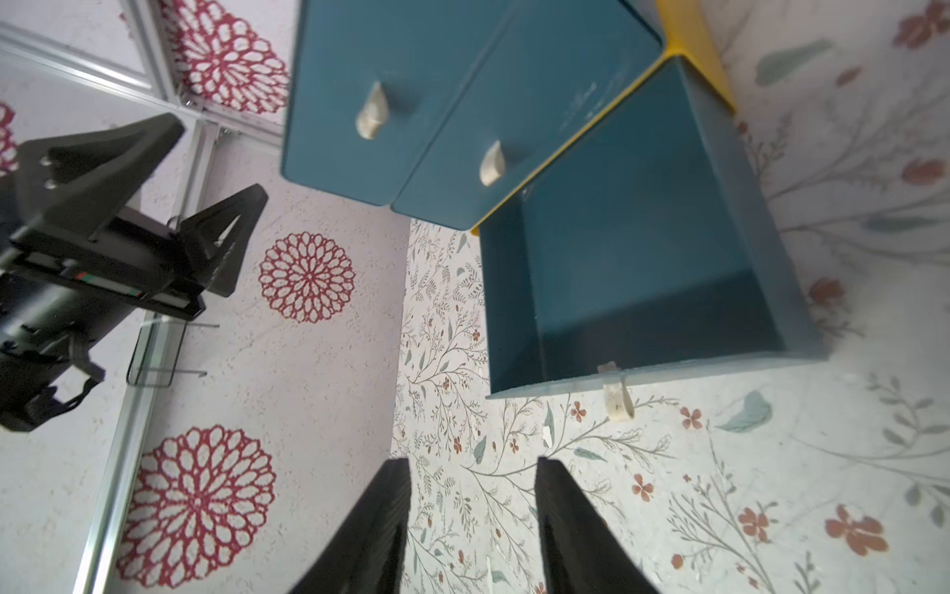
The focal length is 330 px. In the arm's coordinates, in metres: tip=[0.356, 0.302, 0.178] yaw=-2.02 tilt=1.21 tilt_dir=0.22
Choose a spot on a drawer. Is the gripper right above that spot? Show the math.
Drawer: pixel (572, 52)
Where the gripper would land: (740, 459)
Offset right in the picture ~ 0.023 m, after correcting for the viewing angle (in raw pixels, the point is left of the landing spot)
Offset up in the picture ~ 0.163 m
Picture right, in the arm's axes = (cos(yaw), sin(yaw)) = (cos(-2.02), sin(-2.02)) = (-0.434, -0.901)
Picture up, in the arm's axes = (-sin(yaw), cos(yaw)) = (0.901, -0.434)
Move = offset right * picture right + offset up * picture up = 0.023 * (-0.434, -0.901) + 0.163 * (0.901, -0.434) = (0.137, -0.091) m
Goal = tip + move = (0.356, 0.302) + (0.137, -0.091) = (0.493, 0.211) m
Distance to move = sqrt(0.137**2 + (-0.091)**2) = 0.164 m
Lined up (within 0.02 m)? 0.164 >= 0.02, so no
